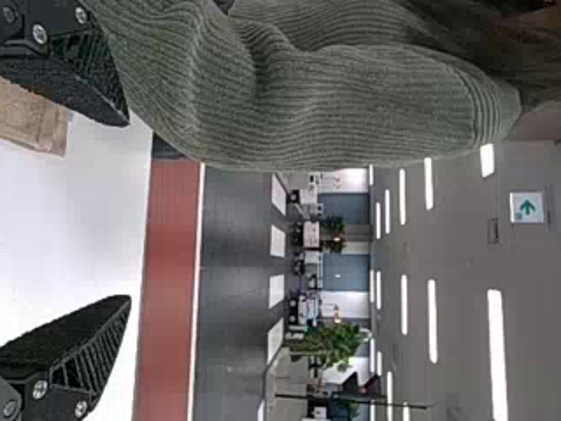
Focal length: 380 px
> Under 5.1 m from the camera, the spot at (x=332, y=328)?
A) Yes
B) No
B)
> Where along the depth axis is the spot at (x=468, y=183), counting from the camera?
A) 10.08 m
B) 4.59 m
B)
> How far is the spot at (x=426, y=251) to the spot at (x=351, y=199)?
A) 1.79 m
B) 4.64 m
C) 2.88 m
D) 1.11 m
B)
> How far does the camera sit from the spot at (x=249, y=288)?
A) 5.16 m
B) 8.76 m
A)
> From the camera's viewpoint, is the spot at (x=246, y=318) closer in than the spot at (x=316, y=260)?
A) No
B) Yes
B)
